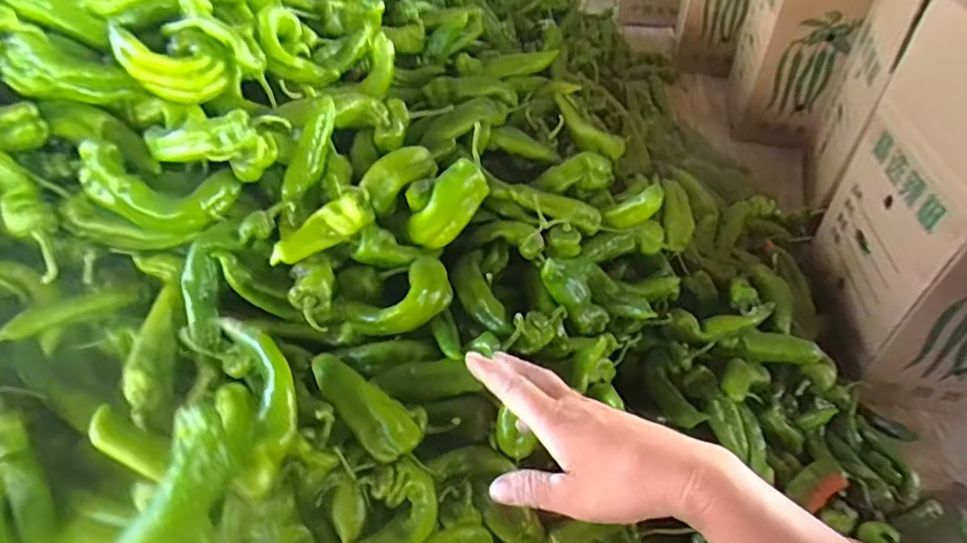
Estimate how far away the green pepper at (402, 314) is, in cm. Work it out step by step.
Endpoints: (354, 331), (447, 272)
Real size ~ 12.4 cm
Size in the image = sqrt((447 - 354)**2 + (331 - 272)**2) = 110 px
Focal length ~ 560 px
Depth = focal length * real size / size in the image = 560 * 12.4 / 110 = 63.1 cm
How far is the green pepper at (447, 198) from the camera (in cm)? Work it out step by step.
Endpoints: (476, 164), (420, 246)
Real size ~ 11.9 cm
Size in the image = sqrt((476 - 420)**2 + (246 - 164)**2) = 99 px
Depth = focal length * real size / size in the image = 560 * 11.9 / 99 = 67.3 cm
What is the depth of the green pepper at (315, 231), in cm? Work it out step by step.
Endpoints: (271, 264), (367, 201)
Real size ~ 12.9 cm
Size in the image = sqrt((367 - 271)**2 + (264 - 201)**2) = 115 px
Depth = focal length * real size / size in the image = 560 * 12.9 / 115 = 62.8 cm
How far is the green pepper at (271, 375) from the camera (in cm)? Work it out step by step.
Endpoints: (235, 319), (286, 443)
Real size ~ 12.6 cm
Size in the image = sqrt((286 - 235)**2 + (443 - 319)**2) = 134 px
Depth = focal length * real size / size in the image = 560 * 12.6 / 134 = 52.7 cm
